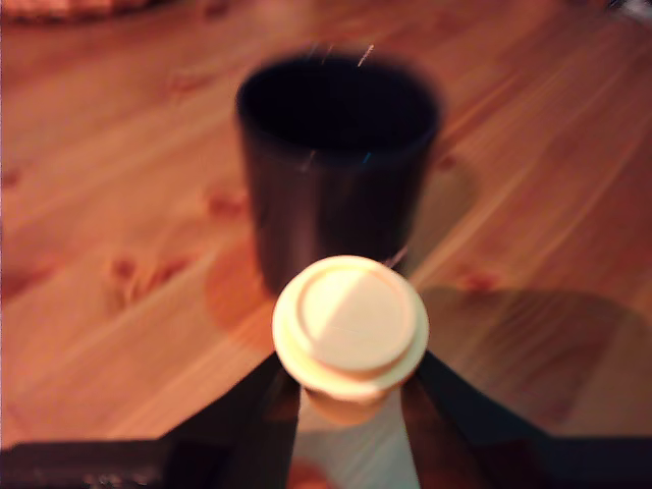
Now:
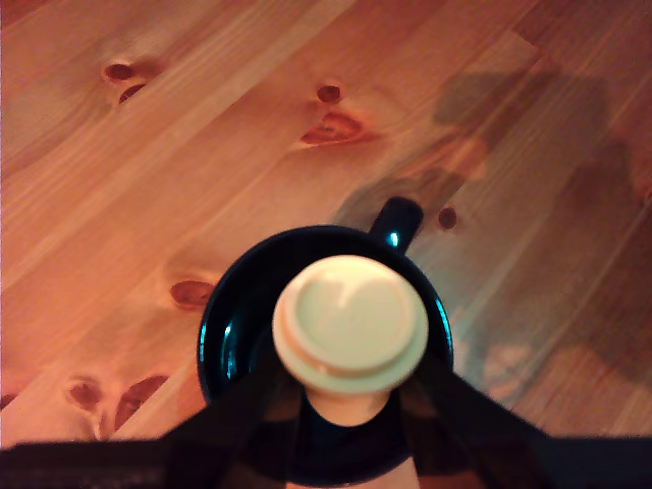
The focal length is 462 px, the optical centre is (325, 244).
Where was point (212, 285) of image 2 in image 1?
[242, 200]
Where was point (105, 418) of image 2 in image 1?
[138, 285]
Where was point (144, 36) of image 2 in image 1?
[199, 64]
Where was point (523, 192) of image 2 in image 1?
[515, 146]
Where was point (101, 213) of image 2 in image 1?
[153, 156]
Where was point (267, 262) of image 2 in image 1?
[291, 78]
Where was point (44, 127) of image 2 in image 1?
[116, 109]
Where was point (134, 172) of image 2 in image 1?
[184, 134]
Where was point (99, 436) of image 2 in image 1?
[130, 299]
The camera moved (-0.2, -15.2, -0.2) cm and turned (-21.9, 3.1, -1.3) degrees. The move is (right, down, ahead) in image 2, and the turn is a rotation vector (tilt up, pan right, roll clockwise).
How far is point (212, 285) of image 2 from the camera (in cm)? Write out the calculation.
Match in image 1: (242, 200)
Lens distortion: small
With the camera's turn undone = (242, 200) rotated by (21.9, -3.1, 1.3) degrees = (207, 1)
Parallax in y = 1 - 285 = -284 px
Pixels from centre = 1 - 244 = -243 px
Depth = (focal length * move down - pixels from centre * move ahead) / parallax = (462 * (-15.2) - (-243) * (-0.2)) / (-284) = (-7022.4 - 48.6) / (-284) = -7071 / (-284) = 24.9 cm
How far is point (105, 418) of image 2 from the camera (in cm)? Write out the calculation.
Match in image 1: (138, 285)
Lens distortion: small
With the camera's turn undone = (138, 285) rotated by (21.9, -3.1, 1.3) degrees = (100, 98)
Parallax in y = 98 - 418 = -320 px
Pixels from centre = 98 - 244 = -146 px
Depth = (focal length * move down - pixels from centre * move ahead) / parallax = (462 * (-15.2) - (-146) * (-0.2)) / (-320) = (-7022.4 - 29.2) / (-320) = -7051.6 / (-320) = 22.0 cm
